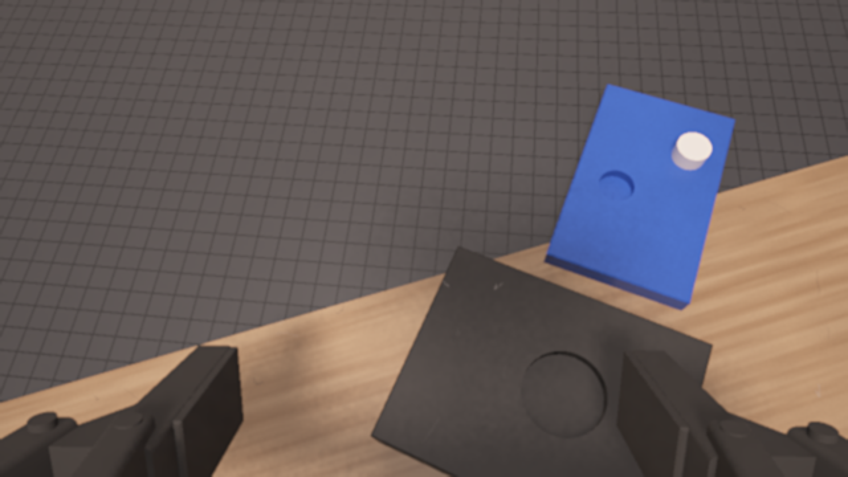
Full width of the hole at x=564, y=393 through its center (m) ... 0.025
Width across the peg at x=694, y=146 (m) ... 0.011
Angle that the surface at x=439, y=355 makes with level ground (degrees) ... 0
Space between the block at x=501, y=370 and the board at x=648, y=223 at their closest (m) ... 0.014
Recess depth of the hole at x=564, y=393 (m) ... 0.005
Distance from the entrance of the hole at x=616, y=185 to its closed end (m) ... 0.004
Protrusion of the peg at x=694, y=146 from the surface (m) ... 0.007
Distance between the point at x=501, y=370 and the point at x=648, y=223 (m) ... 0.077
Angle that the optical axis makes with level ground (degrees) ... 65
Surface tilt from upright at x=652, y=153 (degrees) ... 90
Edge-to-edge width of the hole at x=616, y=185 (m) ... 0.013
